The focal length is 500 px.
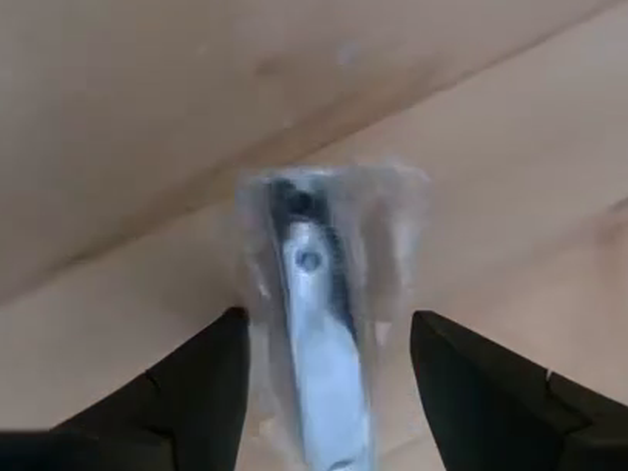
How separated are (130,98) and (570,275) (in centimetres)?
11.8

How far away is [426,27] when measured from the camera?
9.4 cm

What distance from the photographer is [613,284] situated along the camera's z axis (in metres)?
0.144

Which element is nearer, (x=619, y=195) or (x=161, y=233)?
(x=161, y=233)

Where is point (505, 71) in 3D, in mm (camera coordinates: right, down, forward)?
(38, -33, 103)

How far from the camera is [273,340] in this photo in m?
0.114

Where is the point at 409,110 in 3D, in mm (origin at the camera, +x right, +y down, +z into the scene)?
(19, -25, 100)

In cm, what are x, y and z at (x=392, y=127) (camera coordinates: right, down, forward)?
(1.5, -2.1, 10.1)

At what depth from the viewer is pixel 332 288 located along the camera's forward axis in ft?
0.343

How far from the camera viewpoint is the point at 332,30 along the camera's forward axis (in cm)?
8.9

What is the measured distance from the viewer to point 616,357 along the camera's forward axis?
0.160 meters

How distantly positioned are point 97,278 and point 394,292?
0.066m

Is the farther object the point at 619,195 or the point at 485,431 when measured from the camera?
the point at 619,195

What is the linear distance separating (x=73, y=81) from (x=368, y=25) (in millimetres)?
51

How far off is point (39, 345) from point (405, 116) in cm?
8.7

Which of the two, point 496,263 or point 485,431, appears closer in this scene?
point 485,431

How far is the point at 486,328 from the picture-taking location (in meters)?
0.136

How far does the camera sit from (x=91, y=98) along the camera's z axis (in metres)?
0.081

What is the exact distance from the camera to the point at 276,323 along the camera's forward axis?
4.40 inches

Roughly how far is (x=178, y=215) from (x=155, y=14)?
35 millimetres

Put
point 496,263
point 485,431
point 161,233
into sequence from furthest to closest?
1. point 496,263
2. point 161,233
3. point 485,431

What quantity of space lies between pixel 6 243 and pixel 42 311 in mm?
16

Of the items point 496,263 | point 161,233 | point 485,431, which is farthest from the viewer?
point 496,263
